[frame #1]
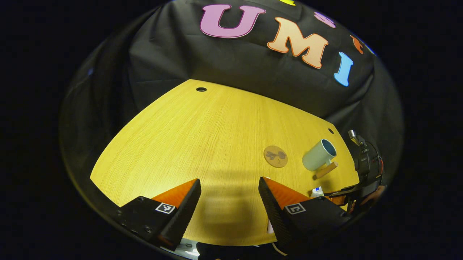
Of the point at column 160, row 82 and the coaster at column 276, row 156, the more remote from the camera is the point at column 160, row 82.
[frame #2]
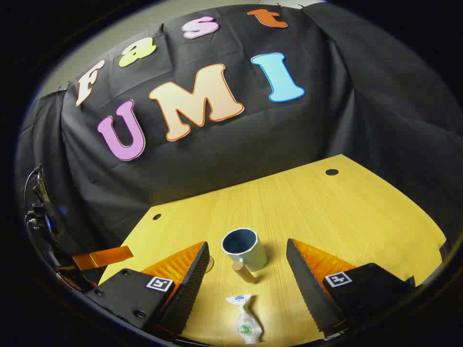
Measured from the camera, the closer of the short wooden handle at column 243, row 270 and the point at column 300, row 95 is the short wooden handle at column 243, row 270.
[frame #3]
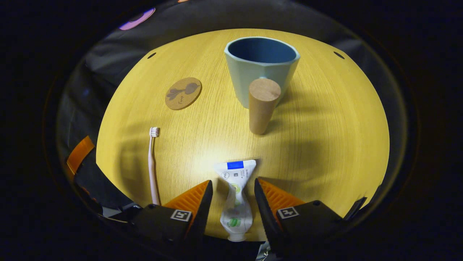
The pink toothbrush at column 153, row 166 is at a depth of 16.8 centimetres.
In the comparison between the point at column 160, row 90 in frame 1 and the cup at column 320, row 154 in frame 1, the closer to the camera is the cup at column 320, row 154 in frame 1.
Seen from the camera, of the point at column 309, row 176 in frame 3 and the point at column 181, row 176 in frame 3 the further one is the point at column 181, row 176 in frame 3.
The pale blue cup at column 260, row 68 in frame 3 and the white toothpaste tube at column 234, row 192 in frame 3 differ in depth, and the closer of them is the pale blue cup.
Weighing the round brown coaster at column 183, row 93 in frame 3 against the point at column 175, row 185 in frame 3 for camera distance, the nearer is the point at column 175, row 185 in frame 3.
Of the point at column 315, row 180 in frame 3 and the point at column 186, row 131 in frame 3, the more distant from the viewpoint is the point at column 186, row 131 in frame 3.
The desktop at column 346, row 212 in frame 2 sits 31.7 centimetres from the camera.
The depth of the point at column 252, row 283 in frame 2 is 24.7 centimetres.
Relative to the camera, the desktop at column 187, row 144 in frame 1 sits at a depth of 29.3 centimetres.
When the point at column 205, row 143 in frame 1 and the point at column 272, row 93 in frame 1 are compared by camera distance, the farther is the point at column 272, row 93 in frame 1.
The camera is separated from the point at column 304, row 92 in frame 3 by 16.3 centimetres.
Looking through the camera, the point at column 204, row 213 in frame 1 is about 17.5 centimetres away.
